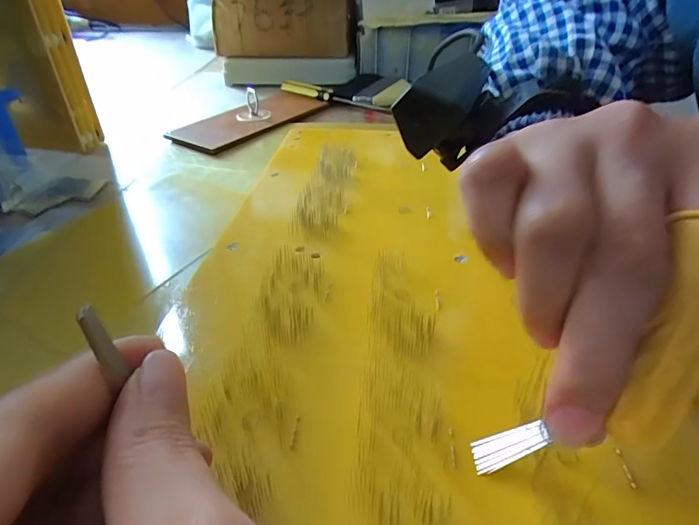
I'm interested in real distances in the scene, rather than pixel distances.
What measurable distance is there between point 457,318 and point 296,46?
603 millimetres

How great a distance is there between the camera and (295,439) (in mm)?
134

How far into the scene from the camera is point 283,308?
0.175 m

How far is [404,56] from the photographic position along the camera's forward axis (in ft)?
1.971

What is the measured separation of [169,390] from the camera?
100 mm

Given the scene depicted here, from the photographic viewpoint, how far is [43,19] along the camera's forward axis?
378 millimetres

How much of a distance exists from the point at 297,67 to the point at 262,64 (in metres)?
0.051

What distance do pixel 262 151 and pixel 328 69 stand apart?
0.237 meters

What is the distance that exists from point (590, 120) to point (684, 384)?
2.91 inches

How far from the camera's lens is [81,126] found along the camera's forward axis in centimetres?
43.6

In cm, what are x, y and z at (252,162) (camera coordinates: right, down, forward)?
(-9.6, -9.7, 42.0)

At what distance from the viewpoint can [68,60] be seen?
40.7 centimetres

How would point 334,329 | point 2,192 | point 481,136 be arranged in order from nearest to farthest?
point 334,329
point 481,136
point 2,192

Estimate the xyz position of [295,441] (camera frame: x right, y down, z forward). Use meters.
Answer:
(-0.017, 0.055, 0.133)

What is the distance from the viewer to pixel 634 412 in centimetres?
10.9

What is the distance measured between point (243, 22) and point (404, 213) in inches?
19.27

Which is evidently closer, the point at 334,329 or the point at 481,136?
the point at 334,329

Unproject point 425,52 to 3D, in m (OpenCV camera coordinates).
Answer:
(0.101, -0.281, 0.589)

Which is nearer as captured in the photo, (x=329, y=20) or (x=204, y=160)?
(x=204, y=160)

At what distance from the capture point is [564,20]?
0.812ft

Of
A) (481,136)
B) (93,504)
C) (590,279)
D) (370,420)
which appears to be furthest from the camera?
(481,136)

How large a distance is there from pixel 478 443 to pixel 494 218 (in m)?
0.068
